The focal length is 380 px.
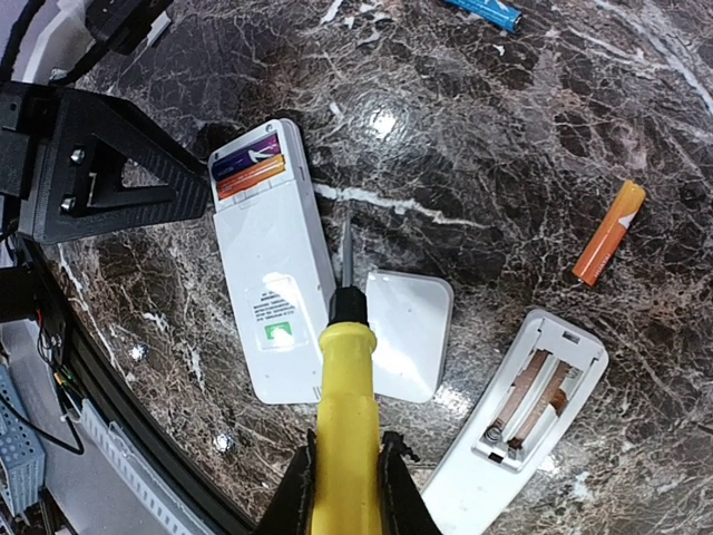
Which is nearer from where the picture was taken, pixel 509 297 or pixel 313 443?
pixel 313 443

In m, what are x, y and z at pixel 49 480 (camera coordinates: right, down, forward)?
(-0.523, 0.375, 0.458)

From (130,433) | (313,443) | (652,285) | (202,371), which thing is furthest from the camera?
(130,433)

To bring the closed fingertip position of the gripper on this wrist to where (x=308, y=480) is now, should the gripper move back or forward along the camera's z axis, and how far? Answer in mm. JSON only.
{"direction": "back", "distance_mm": 20}

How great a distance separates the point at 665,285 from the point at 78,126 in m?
0.244

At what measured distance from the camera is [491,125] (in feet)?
0.466

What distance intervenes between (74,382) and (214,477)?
22.6cm

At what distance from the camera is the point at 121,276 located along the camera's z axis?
0.262 m

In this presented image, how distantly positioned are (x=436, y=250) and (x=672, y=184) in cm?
10.6

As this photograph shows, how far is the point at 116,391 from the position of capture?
285 mm

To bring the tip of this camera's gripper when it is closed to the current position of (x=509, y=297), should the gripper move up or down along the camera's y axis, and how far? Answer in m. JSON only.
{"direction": "up", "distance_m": 0.040}

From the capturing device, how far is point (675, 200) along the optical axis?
11.1 centimetres

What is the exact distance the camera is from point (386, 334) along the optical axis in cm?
16.0

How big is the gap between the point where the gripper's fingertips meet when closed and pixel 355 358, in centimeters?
3.0

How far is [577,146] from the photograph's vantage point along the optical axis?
0.418 feet

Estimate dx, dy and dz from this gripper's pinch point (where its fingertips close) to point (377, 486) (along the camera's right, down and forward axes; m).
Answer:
(0.007, -0.003, -0.017)

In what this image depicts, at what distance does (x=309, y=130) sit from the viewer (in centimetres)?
17.9

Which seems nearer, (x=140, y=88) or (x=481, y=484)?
(x=481, y=484)

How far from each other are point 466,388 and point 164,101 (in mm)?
254

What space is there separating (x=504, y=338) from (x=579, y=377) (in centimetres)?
3.7

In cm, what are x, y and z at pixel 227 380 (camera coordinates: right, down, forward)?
(-7.2, 6.8, 21.8)

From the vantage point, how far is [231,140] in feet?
0.660

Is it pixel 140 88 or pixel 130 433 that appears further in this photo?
pixel 130 433

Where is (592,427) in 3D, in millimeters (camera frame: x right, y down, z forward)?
(107, 69, 132)

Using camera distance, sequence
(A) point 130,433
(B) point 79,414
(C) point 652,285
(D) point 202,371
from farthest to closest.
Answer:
1. (B) point 79,414
2. (A) point 130,433
3. (D) point 202,371
4. (C) point 652,285

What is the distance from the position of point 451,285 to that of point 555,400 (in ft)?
0.214

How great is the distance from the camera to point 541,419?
0.433ft
